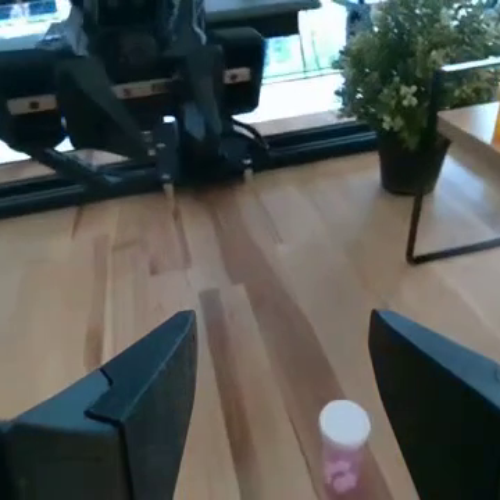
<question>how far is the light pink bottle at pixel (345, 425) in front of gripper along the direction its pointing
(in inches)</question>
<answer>It's 3.7 inches.</answer>
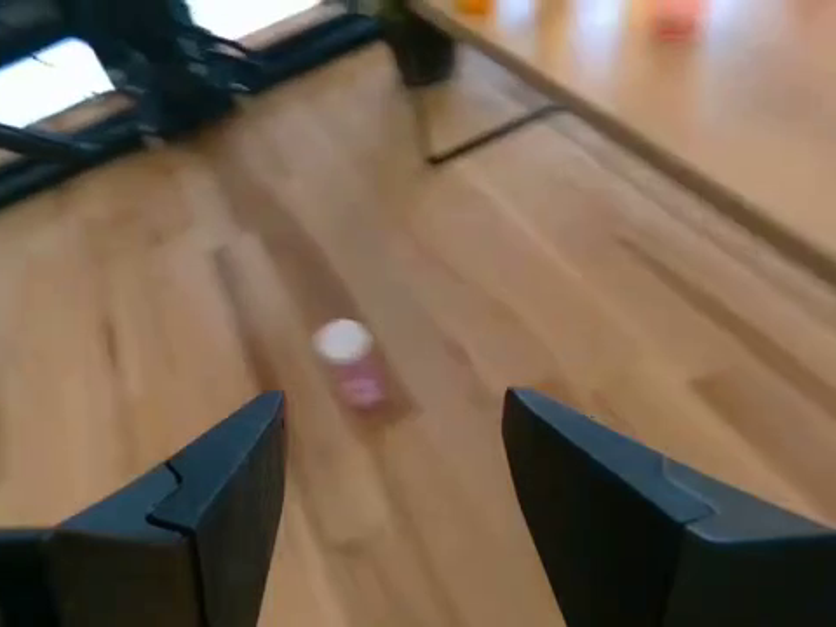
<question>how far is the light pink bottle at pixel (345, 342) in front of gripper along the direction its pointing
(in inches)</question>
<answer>It's 7.6 inches.</answer>
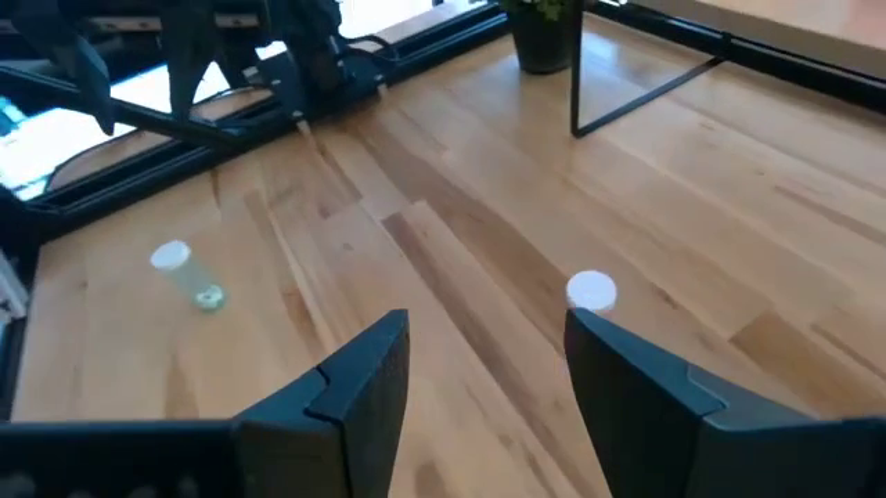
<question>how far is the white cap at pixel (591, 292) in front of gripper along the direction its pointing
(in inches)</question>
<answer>It's 4.9 inches.</answer>
